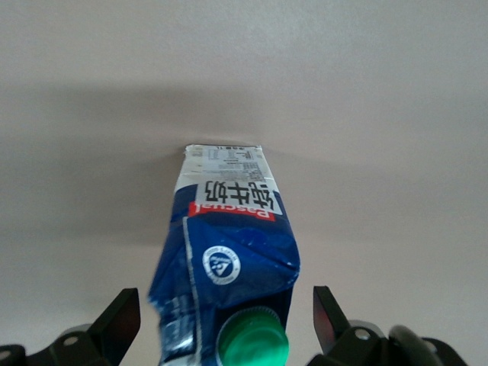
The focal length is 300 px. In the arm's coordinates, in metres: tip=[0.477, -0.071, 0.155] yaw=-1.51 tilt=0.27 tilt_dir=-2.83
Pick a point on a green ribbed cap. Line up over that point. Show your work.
Green ribbed cap: pixel (253, 339)
Spot straight below the gripper: (223, 185)
Offset right in the image: about 0.011 m
Offset up in the image: about 0.013 m, ignoring height (the point only appears below the landing spot because of the viewpoint)
Image right, in the arm's axes = (cos(yaw), sin(yaw)) = (cos(-1.51), sin(-1.51)) = (0.061, -0.998)
Image up, in the arm's axes = (-sin(yaw), cos(yaw)) = (0.998, 0.061)
Move = offset right * image right + offset up * image up = 0.011 * (0.061, -0.998) + 0.013 * (0.998, 0.061) = (0.014, -0.010) m
Goal = tip + move = (0.477, -0.071) + (0.014, -0.010) = (0.491, -0.081) m
Length of the move = sqrt(0.014^2 + (-0.010)^2) = 0.017 m
Lined up before the move (within 0.02 m)? 0.017 < 0.02, so yes
